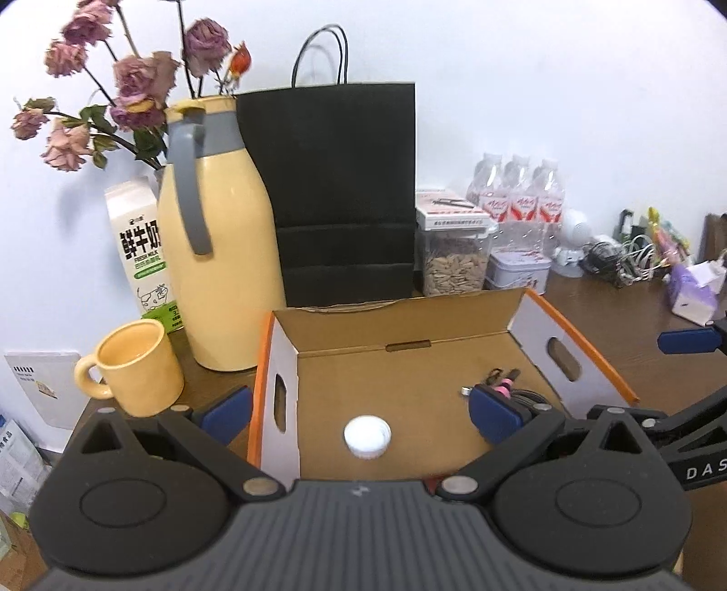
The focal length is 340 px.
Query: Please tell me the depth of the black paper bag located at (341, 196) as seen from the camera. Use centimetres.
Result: 45.0 centimetres or so.
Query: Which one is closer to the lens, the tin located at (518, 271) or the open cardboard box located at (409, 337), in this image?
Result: Should be the open cardboard box.
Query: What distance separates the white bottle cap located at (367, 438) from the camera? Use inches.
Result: Estimated at 11.2 inches.
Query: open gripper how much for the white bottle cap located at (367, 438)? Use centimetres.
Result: Somewhere near 4.2 centimetres.
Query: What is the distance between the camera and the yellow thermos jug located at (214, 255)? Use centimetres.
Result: I'd estimate 31.5 centimetres.
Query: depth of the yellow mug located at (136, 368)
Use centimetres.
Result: It's roughly 28.8 centimetres from the lens.
